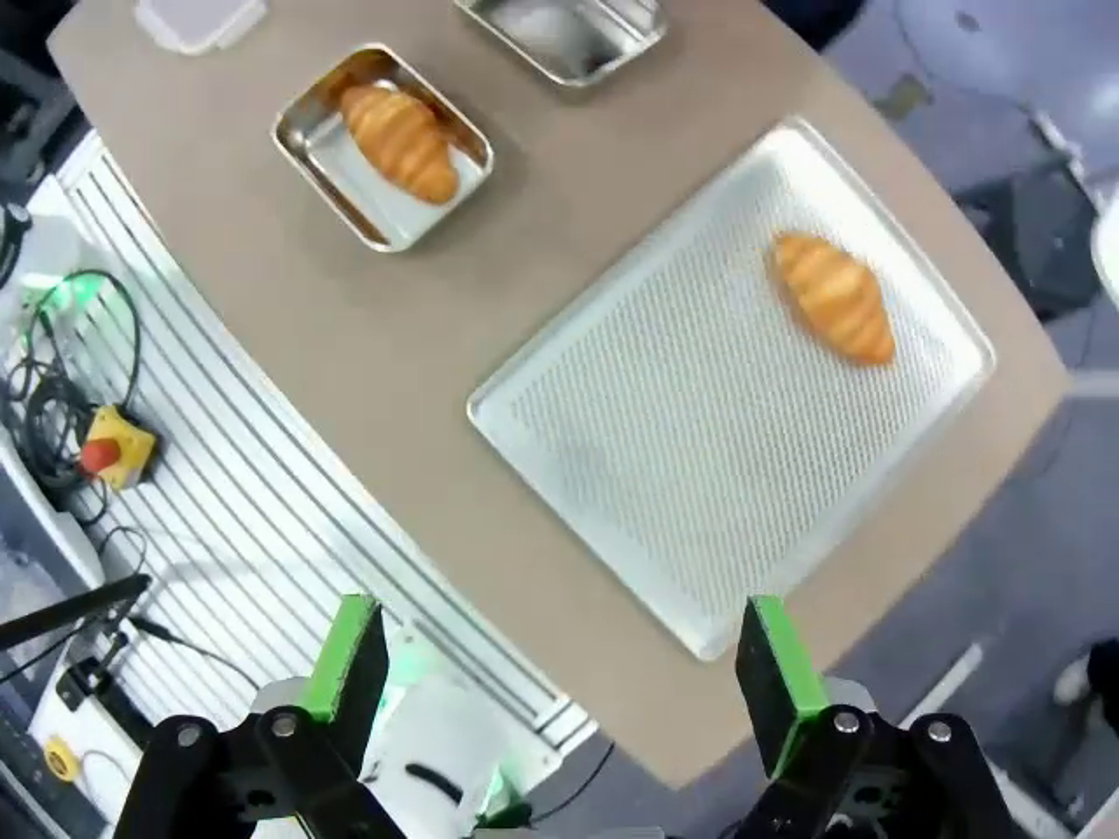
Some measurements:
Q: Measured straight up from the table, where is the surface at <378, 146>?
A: 4.4 centimeters
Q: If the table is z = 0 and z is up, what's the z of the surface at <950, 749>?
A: 44.9 centimeters
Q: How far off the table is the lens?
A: 52.5 centimeters
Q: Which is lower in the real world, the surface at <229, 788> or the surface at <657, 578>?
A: the surface at <657, 578>
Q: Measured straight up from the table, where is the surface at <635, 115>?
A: 0.0 centimeters
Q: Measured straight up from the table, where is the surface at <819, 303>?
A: 3.7 centimeters
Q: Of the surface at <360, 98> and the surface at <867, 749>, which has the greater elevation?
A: the surface at <867, 749>
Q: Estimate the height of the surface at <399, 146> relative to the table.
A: 4.4 centimeters
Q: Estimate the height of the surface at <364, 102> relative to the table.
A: 4.2 centimeters
